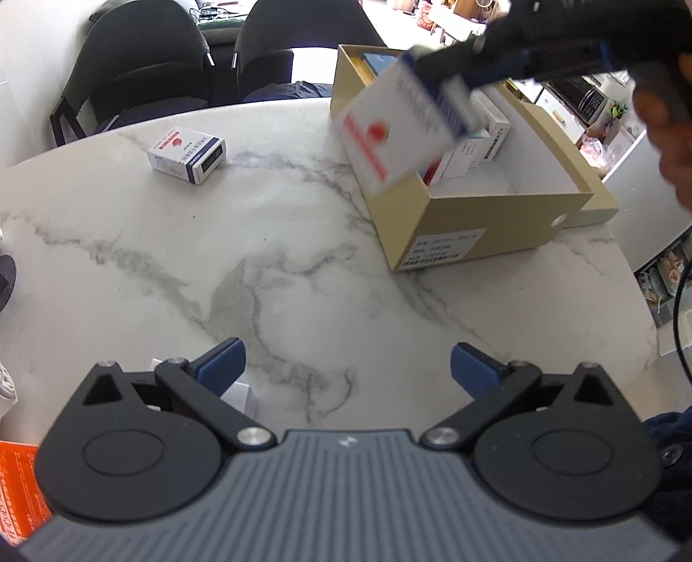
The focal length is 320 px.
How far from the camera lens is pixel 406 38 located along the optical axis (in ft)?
8.420

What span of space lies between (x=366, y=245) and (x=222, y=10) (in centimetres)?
222.8

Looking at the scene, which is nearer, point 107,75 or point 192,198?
point 192,198

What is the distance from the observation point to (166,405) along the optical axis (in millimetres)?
84

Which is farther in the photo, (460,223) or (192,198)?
(192,198)

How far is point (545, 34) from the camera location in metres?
0.080

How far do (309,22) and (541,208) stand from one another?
37.13 inches

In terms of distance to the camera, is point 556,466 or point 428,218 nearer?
point 556,466

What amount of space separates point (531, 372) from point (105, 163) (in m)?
0.493

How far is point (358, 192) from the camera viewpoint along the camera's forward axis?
373 millimetres

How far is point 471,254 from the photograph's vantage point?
1.088 feet

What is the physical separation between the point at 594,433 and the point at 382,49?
0.465 meters

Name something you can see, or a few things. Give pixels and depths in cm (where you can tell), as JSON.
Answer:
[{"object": "tan cardboard box", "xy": [489, 225], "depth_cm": 28.3}, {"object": "white medicine box", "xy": [405, 126]}]

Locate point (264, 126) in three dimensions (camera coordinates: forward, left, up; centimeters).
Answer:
(40.6, 11.6, 19.6)

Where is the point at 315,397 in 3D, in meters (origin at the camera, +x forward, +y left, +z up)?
(0.253, 0.027, -0.108)

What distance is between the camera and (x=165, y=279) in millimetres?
277

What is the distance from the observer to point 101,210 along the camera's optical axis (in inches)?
11.73

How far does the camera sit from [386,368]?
0.276 meters
